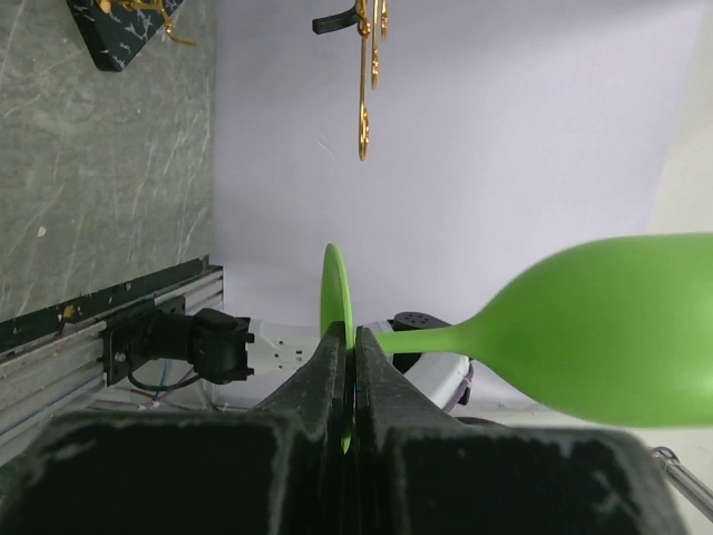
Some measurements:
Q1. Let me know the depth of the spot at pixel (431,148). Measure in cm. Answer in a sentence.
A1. The depth is 81.4 cm.

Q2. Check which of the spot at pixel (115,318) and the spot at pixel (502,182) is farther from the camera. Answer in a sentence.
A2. The more distant is the spot at pixel (502,182).

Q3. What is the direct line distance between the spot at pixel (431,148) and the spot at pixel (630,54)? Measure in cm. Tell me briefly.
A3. Somewhere around 38.1 cm.

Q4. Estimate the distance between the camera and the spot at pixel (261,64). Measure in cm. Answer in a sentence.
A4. It's 80.8 cm away.

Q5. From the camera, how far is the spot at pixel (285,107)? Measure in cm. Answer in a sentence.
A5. The spot at pixel (285,107) sits about 81.7 cm away.

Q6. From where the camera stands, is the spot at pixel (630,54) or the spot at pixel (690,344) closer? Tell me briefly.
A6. Looks like the spot at pixel (690,344).

